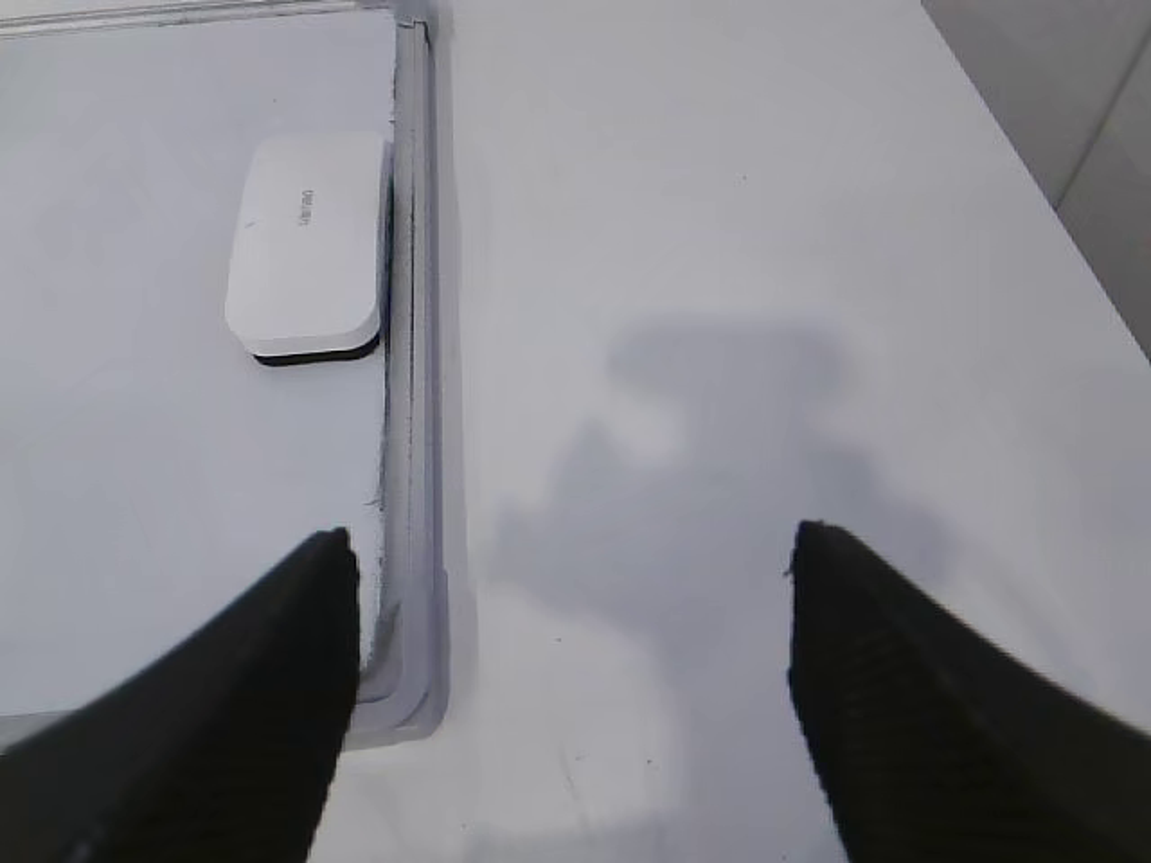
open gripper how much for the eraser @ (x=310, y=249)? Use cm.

roughly 6.4 cm

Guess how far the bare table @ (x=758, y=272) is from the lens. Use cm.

It's roughly 42.1 cm from the lens.

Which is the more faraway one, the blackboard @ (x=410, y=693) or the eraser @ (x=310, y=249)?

That would be the eraser.

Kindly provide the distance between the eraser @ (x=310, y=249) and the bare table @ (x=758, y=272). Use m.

0.204 m or so.

